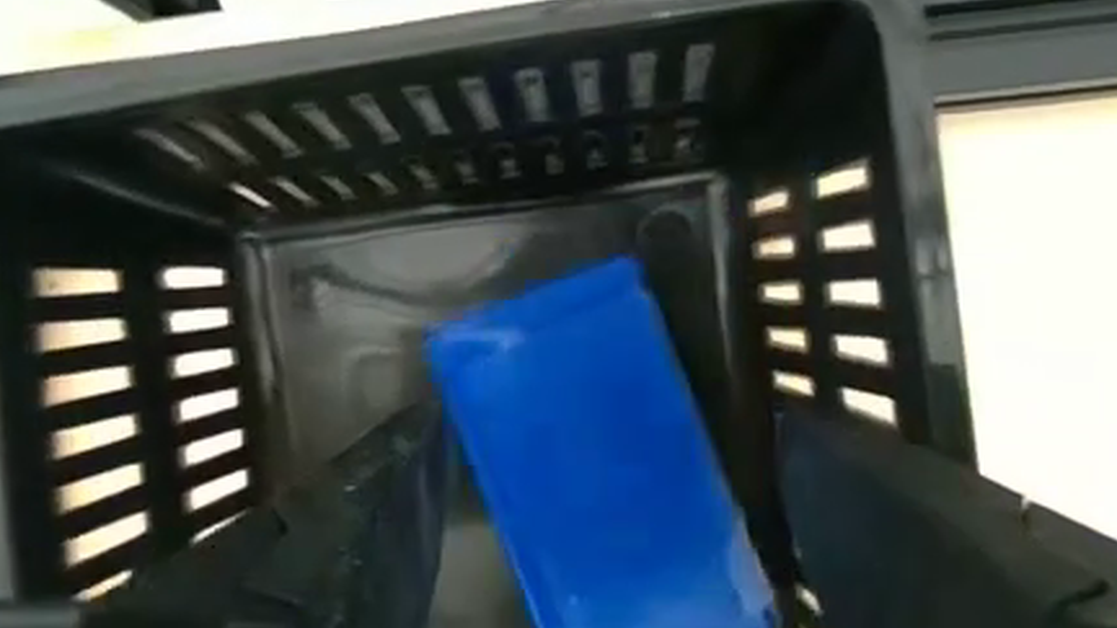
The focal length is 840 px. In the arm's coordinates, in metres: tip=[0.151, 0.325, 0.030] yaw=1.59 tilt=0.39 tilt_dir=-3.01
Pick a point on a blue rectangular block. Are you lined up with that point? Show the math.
Blue rectangular block: pixel (601, 481)
Spot straight below the gripper: (606, 416)
Gap right in the image ≈ -0.001 m
Gap up in the image ≈ -0.009 m
Image right, in the arm's axes = (cos(yaw), sin(yaw)) = (cos(1.59), sin(1.59)) = (-0.019, 1.000)
Image up, in the arm's axes = (-sin(yaw), cos(yaw)) = (-1.000, -0.019)
Move = gap right × image right + gap up × image up = -0.001 × (-0.019, 1.000) + (-0.009) × (-1.000, -0.019) = (0.009, -0.001) m
Target = tip + move = (0.151, 0.325) + (0.009, -0.001) = (0.160, 0.324) m
Distance to move = √(0.009² + (-0.001)²) = 0.009 m
Lined up (within 0.02 m)? 0.009 < 0.02, so yes
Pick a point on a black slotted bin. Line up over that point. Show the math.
Black slotted bin: pixel (115, 324)
Spot straight below the gripper: (606, 416)
Gap right in the image ≈ -0.068 m
Gap up in the image ≈ 0.013 m
Image right, in the arm's axes = (cos(yaw), sin(yaw)) = (cos(1.59), sin(1.59)) = (-0.019, 1.000)
Image up, in the arm's axes = (-sin(yaw), cos(yaw)) = (-1.000, -0.019)
Move = gap right × image right + gap up × image up = -0.068 × (-0.019, 1.000) + 0.013 × (-1.000, -0.019) = (-0.012, -0.068) m
Target = tip + move = (0.151, 0.325) + (-0.012, -0.068) = (0.139, 0.257) m
Distance to move = √((-0.012)² + (-0.068)²) = 0.069 m
Lined up to begin with (within 0.02 m)? 0.069 ≥ 0.02, so no
